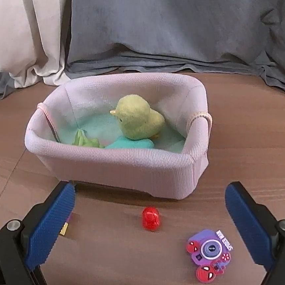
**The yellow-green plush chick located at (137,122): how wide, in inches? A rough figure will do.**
3 in

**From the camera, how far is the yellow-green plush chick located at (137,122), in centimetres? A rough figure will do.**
26 cm

